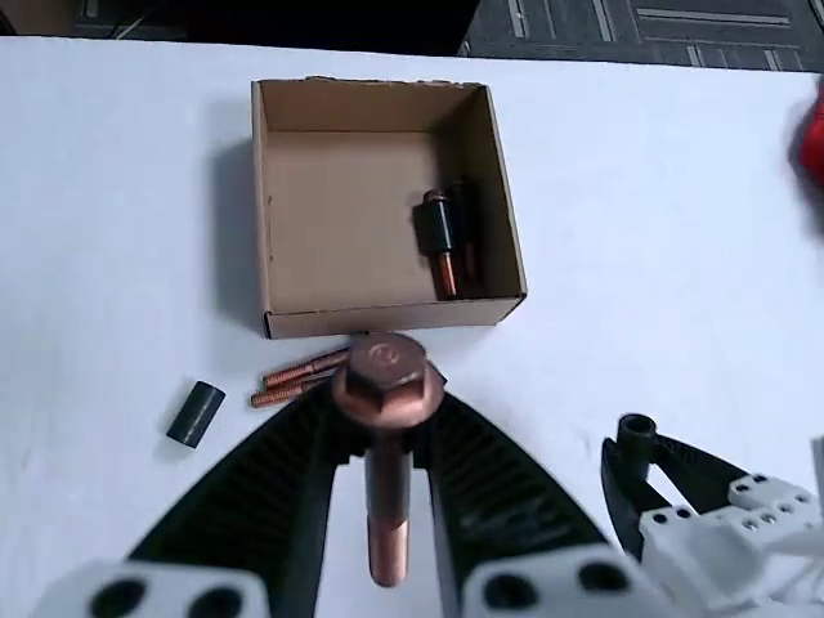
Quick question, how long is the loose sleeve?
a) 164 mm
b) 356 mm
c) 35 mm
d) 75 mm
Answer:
c
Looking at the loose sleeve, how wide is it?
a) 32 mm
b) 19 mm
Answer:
b
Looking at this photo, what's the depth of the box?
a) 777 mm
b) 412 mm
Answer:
b
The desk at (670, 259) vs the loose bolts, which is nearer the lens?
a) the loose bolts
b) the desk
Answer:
a
